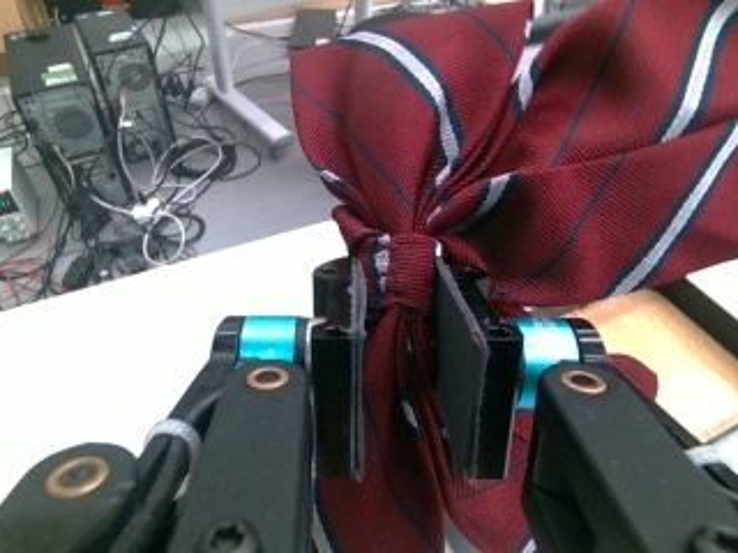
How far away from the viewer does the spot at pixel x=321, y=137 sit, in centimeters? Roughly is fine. 10 cm.
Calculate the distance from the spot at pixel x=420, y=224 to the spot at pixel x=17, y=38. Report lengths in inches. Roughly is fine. 63 in.
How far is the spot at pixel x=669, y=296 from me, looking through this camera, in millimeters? 313 mm.
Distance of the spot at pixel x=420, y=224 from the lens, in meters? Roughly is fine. 0.09 m.
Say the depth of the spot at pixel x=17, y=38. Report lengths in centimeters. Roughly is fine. 125 cm.
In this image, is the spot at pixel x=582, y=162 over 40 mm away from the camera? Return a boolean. True
